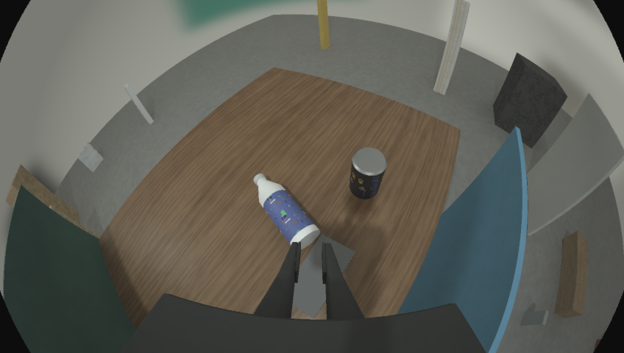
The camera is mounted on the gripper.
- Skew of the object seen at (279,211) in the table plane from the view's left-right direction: 52°
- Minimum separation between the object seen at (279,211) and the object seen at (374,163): 12.3 cm
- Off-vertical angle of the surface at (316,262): 90°
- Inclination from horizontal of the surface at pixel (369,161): 0°
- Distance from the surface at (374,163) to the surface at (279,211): 21.6 cm
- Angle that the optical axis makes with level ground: 56°
